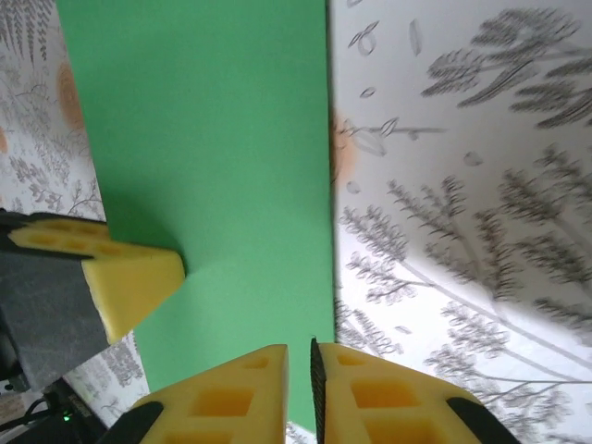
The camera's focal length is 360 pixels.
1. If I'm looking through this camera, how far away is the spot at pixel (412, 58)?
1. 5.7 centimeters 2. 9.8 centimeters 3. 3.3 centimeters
2
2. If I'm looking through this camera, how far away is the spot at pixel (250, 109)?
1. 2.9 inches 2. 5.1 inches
2
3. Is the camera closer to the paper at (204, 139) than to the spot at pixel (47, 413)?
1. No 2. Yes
2
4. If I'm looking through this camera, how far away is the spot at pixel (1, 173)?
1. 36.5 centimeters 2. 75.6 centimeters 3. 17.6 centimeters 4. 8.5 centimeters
1
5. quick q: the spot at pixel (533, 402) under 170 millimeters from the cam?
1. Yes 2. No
1
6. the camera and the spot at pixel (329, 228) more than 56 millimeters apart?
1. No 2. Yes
2
